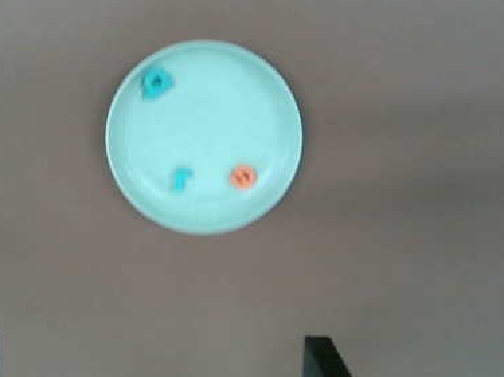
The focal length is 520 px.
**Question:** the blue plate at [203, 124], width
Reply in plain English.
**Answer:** That'd be about 198 mm.

